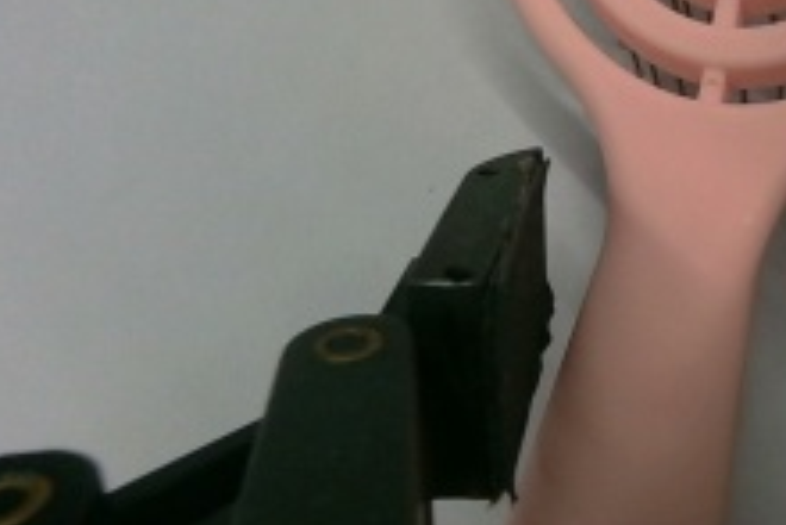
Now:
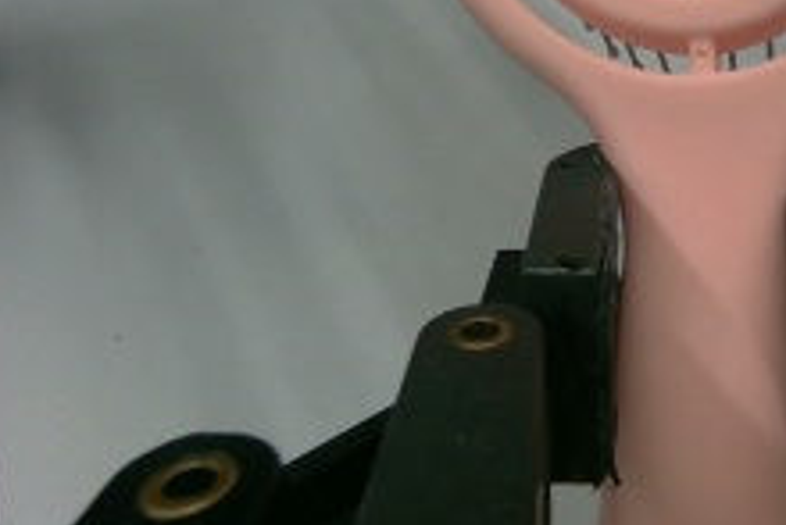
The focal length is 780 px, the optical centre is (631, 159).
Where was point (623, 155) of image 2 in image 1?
moved
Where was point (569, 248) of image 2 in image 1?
on the gripper
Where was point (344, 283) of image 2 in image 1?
out of view
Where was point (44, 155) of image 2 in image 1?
out of view
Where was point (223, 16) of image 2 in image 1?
out of view
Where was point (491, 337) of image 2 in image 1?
on the gripper
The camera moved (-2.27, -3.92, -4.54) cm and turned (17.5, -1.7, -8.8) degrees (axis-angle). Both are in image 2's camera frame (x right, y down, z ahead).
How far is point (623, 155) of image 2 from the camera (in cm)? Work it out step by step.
Same point in image 1: it moved, so can't triangulate
Depth by eye ~ 10.0 cm
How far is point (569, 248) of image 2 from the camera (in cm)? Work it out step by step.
Same point in image 1: it moves with the camera, so can't triangulate
Depth by eye ~ 8.0 cm
